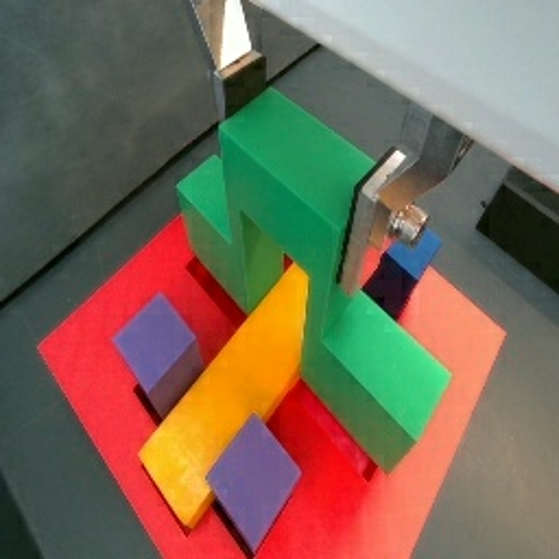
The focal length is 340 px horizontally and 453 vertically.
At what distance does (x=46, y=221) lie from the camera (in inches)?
11.87

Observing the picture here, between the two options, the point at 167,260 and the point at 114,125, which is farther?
the point at 114,125

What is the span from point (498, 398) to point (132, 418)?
281 mm

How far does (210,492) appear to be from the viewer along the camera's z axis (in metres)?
0.170

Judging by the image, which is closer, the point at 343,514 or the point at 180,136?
the point at 343,514

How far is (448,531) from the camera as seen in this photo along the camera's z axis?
9.32 inches

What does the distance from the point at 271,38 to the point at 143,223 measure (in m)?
0.241

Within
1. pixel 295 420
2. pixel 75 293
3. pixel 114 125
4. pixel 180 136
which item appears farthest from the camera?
pixel 180 136

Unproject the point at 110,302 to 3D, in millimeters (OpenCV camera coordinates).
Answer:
(-114, 11, 238)

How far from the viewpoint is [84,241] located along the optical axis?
0.324m

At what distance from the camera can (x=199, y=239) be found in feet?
0.726

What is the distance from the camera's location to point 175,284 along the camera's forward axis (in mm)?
246

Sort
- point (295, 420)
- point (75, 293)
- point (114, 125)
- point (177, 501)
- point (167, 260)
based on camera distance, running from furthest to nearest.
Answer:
point (114, 125), point (75, 293), point (167, 260), point (295, 420), point (177, 501)

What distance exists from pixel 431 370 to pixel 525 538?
170 millimetres

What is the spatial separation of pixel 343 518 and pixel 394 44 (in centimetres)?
18.2

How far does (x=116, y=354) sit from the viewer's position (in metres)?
0.223

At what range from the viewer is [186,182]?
0.680 ft

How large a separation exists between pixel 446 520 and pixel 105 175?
0.360 meters

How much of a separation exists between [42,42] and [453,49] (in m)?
0.347

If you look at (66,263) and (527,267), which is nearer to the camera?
(66,263)

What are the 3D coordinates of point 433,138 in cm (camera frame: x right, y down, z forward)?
(4.2, -2.8, 8.9)

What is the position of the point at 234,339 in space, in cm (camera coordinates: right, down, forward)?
(-2.2, 2.5, 20.0)

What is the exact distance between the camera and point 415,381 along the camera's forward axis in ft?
0.497
